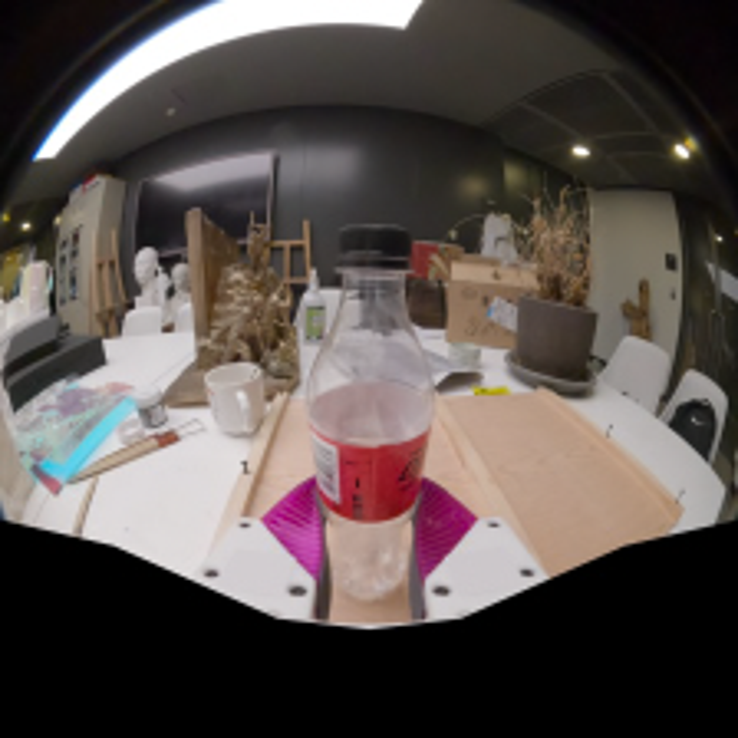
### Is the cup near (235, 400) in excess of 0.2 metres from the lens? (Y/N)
Y

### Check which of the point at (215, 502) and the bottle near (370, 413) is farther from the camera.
It would be the point at (215, 502).

